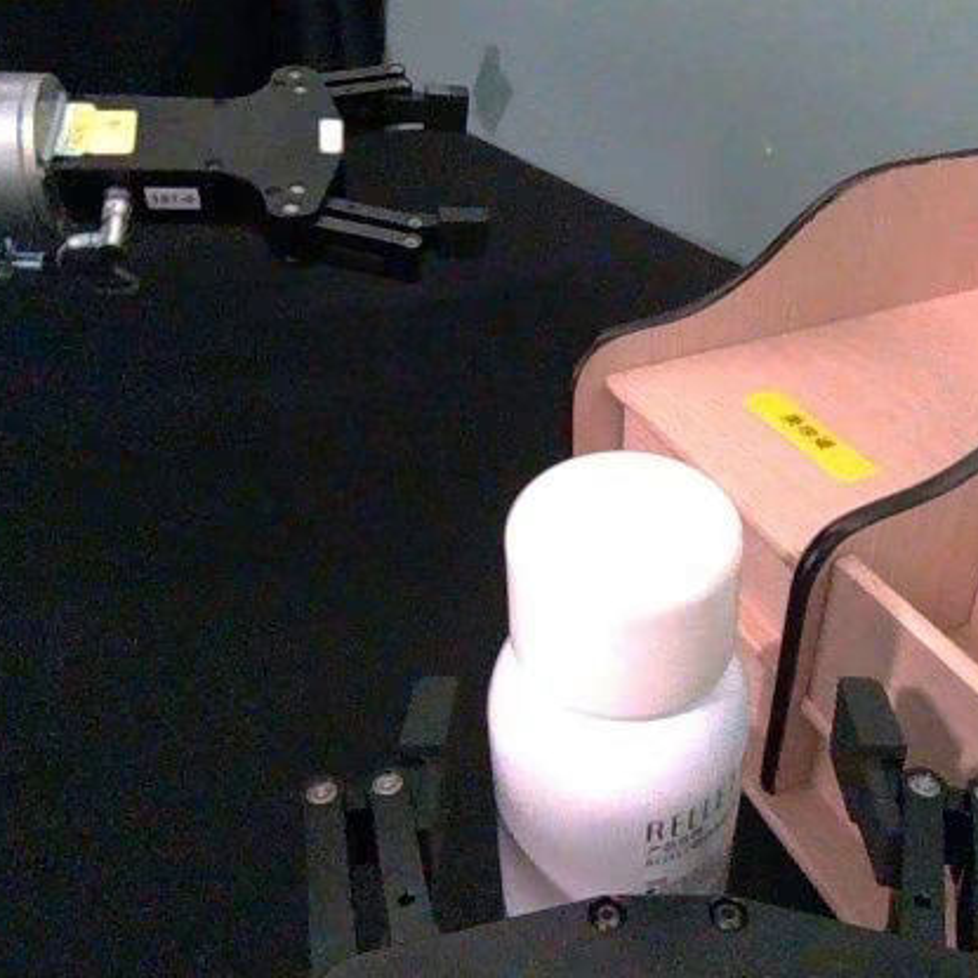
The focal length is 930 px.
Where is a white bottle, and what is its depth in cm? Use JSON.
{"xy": [618, 689], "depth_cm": 13.3}
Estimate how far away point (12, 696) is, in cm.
28.8
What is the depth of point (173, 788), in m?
0.26
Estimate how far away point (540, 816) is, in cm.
14.6
